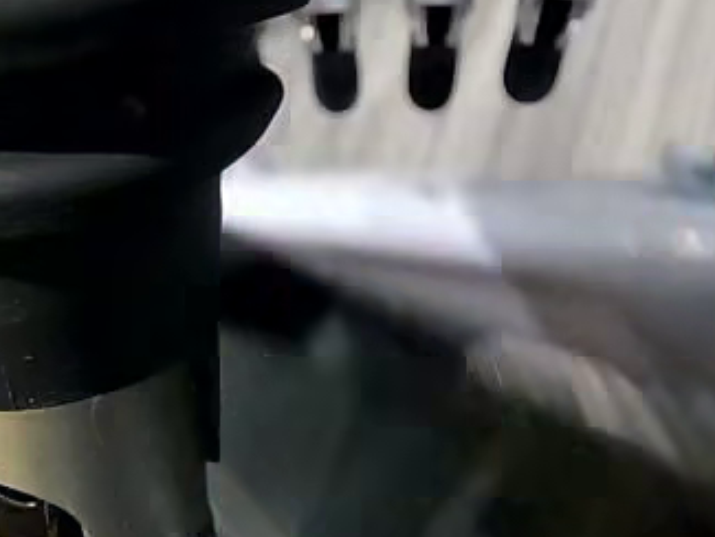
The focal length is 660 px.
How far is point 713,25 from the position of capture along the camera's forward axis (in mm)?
688

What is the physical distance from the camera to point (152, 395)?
75mm

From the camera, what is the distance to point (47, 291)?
6.1 cm

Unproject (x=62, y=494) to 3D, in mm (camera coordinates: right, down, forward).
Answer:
(-32, 25, 75)

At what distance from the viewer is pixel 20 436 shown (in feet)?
0.230

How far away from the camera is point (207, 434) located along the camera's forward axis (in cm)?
8.8

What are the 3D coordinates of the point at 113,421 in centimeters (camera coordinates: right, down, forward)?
(-2.6, 1.6, 7.4)

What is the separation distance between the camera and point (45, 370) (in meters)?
0.067

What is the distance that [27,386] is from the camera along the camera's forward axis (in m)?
0.067

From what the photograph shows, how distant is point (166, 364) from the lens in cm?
7.5

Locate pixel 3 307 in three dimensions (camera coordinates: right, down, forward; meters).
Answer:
(-0.033, 0.003, 0.061)

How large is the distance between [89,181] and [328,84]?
12.4cm

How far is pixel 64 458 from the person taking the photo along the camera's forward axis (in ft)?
0.240
